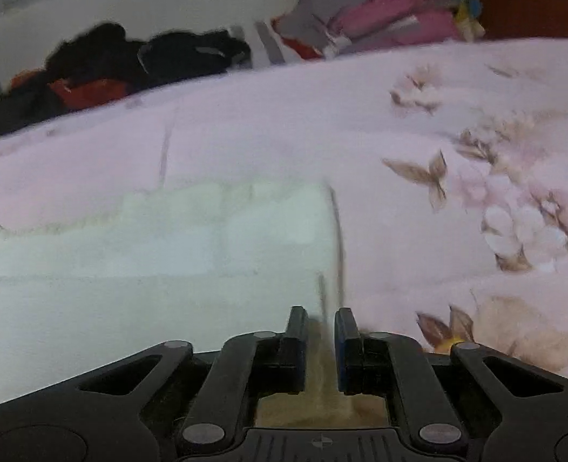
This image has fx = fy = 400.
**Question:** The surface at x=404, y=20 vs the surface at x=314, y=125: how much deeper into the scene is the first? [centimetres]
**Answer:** 75.6

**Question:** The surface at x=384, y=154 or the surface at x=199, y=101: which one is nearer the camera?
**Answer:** surface at x=384, y=154

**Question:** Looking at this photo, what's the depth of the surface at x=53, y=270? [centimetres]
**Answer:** 24.8

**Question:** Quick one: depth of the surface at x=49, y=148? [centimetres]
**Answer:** 38.1

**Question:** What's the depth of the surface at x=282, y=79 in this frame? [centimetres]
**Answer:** 41.7

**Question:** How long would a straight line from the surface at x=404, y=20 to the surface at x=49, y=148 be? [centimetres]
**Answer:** 111.6

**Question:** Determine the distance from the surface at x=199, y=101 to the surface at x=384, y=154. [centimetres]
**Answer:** 20.8

